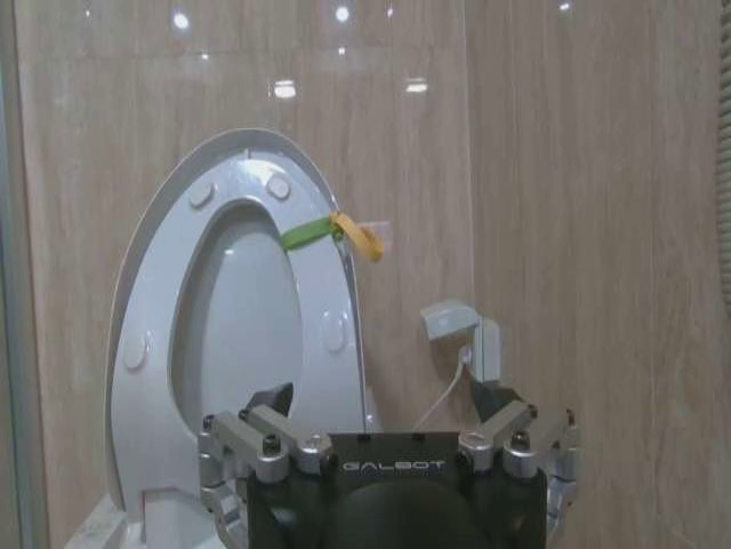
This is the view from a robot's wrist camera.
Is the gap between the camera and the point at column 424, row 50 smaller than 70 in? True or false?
True
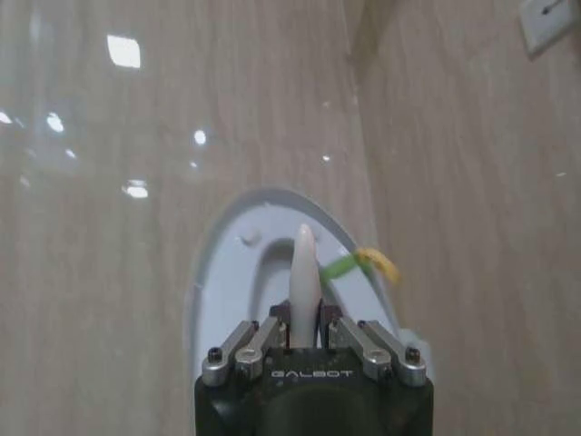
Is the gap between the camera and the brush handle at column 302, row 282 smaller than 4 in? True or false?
False
